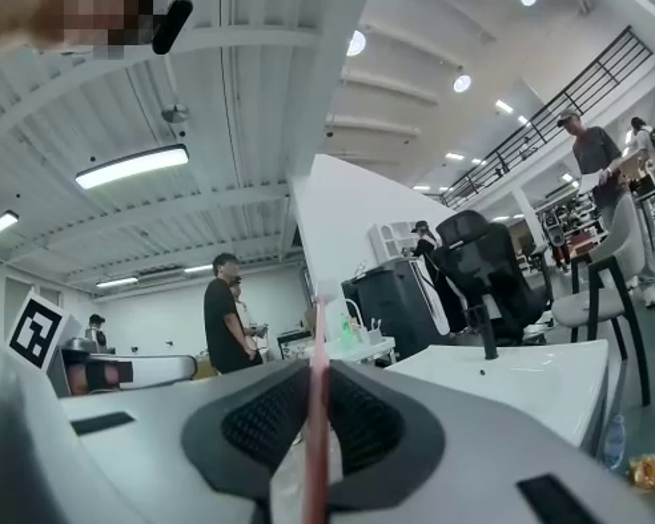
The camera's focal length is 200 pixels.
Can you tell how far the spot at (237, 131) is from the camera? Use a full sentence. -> The distance from the camera to the spot at (237, 131) is 1.67 m.
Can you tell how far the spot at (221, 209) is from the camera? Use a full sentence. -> The distance from the camera to the spot at (221, 209) is 2.86 m.
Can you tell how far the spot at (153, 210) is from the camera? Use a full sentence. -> The distance from the camera to the spot at (153, 210) is 2.17 m.
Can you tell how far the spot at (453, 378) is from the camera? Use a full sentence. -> The distance from the camera to the spot at (453, 378) is 0.52 m.
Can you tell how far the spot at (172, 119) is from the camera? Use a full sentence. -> The distance from the camera to the spot at (172, 119) is 1.01 m.
